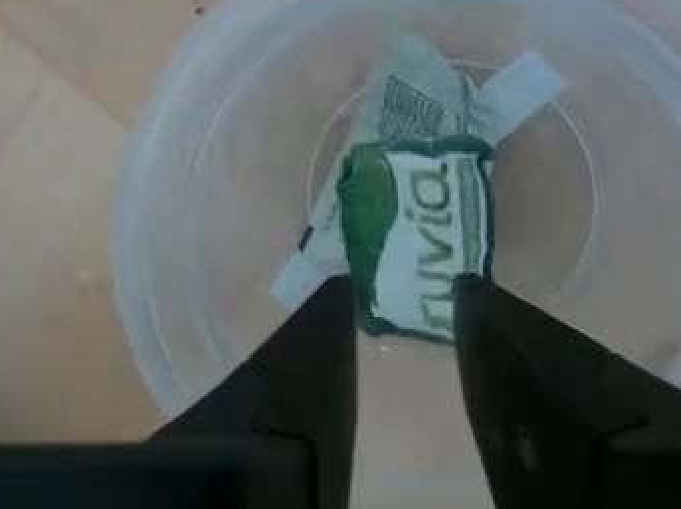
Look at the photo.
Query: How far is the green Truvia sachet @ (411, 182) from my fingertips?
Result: Looks like 2.1 centimeters.
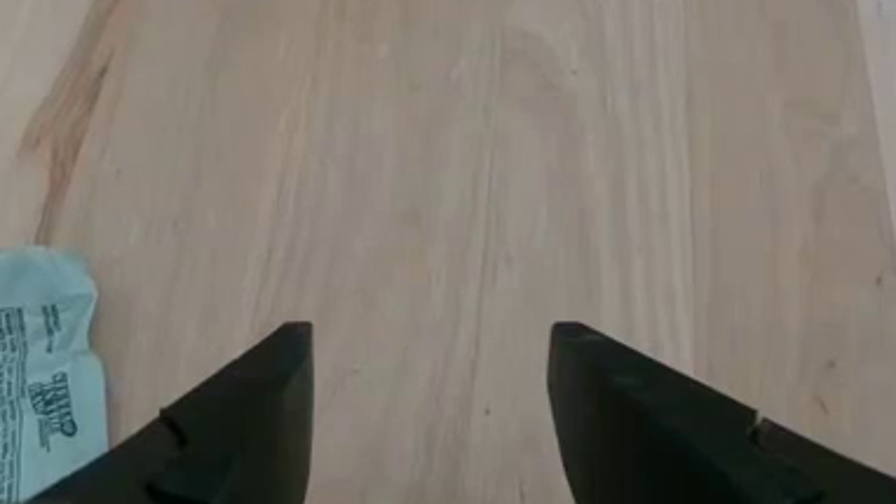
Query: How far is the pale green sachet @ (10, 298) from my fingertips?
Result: Looks like 9.2 centimeters.
